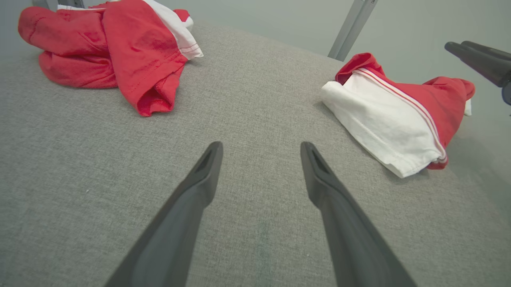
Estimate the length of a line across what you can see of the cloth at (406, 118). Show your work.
True size ≈ 17.1 cm
Edge pixels: (323, 87), (452, 136)
Size in the image = √((452 - 323)² + (136 - 87)²) = 138 px
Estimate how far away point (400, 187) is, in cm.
19.4
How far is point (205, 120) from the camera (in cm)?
19.5
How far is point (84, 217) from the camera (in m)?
0.13
